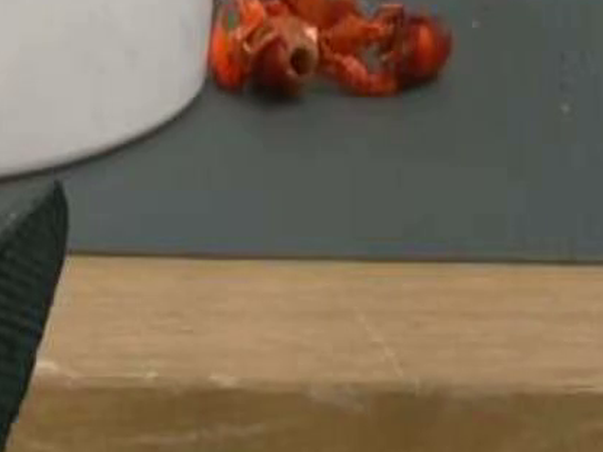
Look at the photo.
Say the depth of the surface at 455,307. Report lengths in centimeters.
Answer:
Roughly 19.8 cm from the viewpoint.
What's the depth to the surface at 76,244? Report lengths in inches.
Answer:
8.9 in.
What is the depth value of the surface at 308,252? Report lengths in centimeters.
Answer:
Close to 22.0 cm.
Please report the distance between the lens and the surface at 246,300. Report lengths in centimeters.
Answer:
Close to 20.2 cm.
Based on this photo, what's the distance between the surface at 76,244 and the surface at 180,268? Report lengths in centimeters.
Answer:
Somewhere around 3.6 cm.
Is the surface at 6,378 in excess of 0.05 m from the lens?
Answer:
Yes
